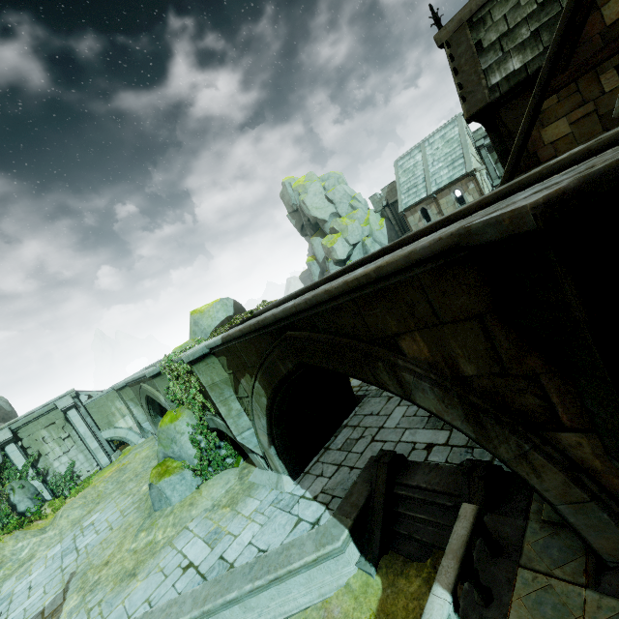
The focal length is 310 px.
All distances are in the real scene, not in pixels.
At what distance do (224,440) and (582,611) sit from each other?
11.3 meters

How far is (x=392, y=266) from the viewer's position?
4.14 metres

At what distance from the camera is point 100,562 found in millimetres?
10992

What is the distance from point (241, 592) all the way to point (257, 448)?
375cm

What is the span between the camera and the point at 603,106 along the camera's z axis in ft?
25.0

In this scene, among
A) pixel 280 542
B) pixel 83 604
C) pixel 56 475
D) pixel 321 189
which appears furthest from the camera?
pixel 321 189

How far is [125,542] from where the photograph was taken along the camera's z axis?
1141 centimetres

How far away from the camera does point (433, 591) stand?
407 centimetres

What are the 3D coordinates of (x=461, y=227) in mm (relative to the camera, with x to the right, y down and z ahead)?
(1668, -895, 3389)

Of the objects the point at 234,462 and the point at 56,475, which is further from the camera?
the point at 56,475

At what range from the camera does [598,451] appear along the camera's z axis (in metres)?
3.63

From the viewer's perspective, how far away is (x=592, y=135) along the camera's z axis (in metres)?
7.95

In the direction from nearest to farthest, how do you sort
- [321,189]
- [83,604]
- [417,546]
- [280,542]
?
[417,546]
[280,542]
[83,604]
[321,189]

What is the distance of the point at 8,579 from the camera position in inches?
534

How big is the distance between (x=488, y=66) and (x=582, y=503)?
37.4 feet

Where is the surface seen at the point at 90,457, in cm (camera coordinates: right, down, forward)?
(-1583, 1073, 2236)

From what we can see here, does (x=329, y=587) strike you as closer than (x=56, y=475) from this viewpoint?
Yes

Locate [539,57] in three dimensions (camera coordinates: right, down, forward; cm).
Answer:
(620, -680, 835)

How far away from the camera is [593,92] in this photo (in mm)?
7633

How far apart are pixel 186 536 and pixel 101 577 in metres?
3.27

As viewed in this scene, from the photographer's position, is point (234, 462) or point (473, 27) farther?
point (234, 462)

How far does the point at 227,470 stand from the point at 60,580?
269 inches

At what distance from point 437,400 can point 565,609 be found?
2914 millimetres
